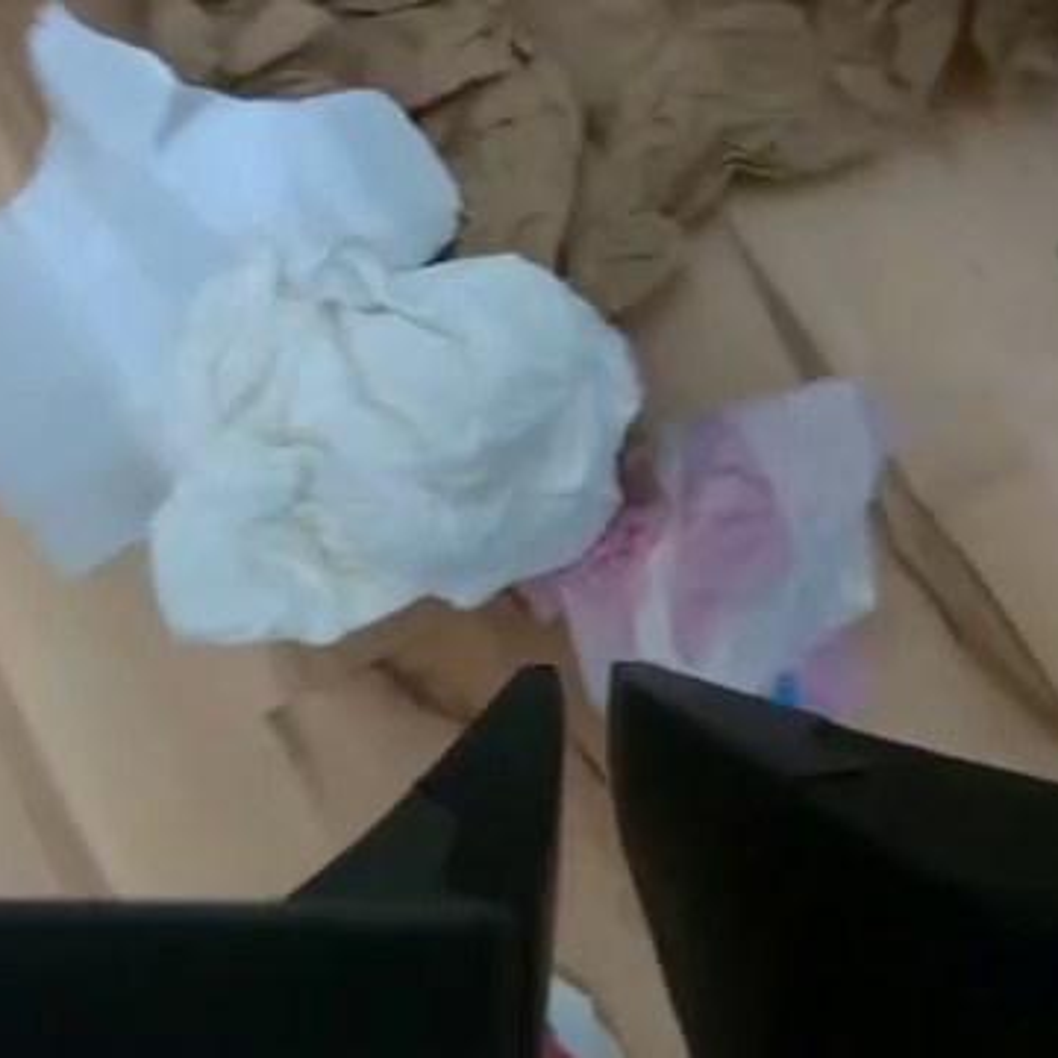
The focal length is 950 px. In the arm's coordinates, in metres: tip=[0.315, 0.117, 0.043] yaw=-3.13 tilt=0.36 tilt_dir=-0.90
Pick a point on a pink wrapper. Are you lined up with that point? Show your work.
Pink wrapper: at (742, 545)
Going straight down, the gripper lands at: (617, 639)
Gap right in the picture: about 0.018 m
Gap up in the picture: about 0.015 m
Picture right, in the arm's axes = (cos(yaw), sin(yaw)) = (cos(-3.13), sin(-3.13)) = (-1.000, -0.012)
Picture up, in the arm's axes = (-sin(yaw), cos(yaw)) = (0.012, -1.000)
Move = gap right * picture right + gap up * picture up = 0.018 * (-1.000, -0.012) + 0.015 * (0.012, -1.000) = (-0.018, -0.015) m
Target = tip + move = (0.315, 0.117) + (-0.018, -0.015) = (0.297, 0.102) m
Length of the move = sqrt((-0.018)^2 + (-0.015)^2) = 0.023 m
Lined up (within 0.02 m)? 0.023 >= 0.02, so no
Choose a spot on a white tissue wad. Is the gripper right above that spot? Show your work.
White tissue wad: at (401, 412)
Going straight down, the gripper lands at: (617, 639)
Gap right in the picture: about -0.026 m
Gap up in the picture: about 0.033 m
Picture right, in the arm's axes = (cos(yaw), sin(yaw)) = (cos(-3.13), sin(-3.13)) = (-1.000, -0.012)
Picture up, in the arm's axes = (-sin(yaw), cos(yaw)) = (0.012, -1.000)
Move = gap right * picture right + gap up * picture up = -0.026 * (-1.000, -0.012) + 0.033 * (0.012, -1.000) = (0.026, -0.033) m
Target = tip + move = (0.315, 0.117) + (0.026, -0.033) = (0.341, 0.084) m
Length of the move = sqrt(0.026^2 + (-0.033)^2) = 0.042 m
Lined up (within 0.02 m)? 0.042 >= 0.02, so no
